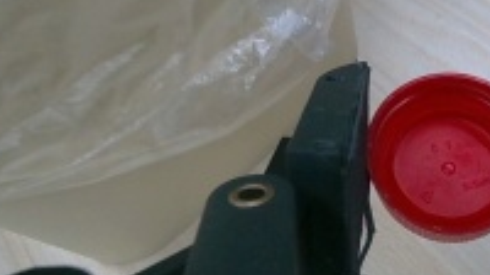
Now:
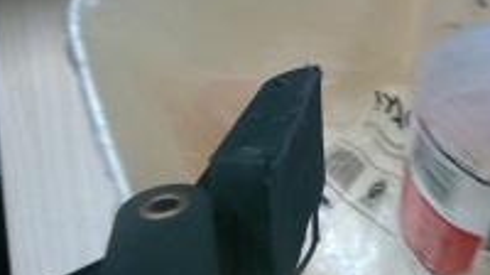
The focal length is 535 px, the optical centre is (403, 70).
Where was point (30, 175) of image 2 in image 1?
out of view
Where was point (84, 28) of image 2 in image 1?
out of view
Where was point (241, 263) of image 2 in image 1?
on the gripper
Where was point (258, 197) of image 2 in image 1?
on the gripper
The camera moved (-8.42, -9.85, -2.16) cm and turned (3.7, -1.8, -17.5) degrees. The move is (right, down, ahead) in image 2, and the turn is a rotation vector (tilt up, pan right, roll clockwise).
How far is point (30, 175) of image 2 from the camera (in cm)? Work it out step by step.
Match in image 1: out of view, so can't triangulate
Depth ≈ 27.8 cm
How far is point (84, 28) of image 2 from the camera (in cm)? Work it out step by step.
Match in image 1: out of view, so can't triangulate
Depth ≈ 15.9 cm
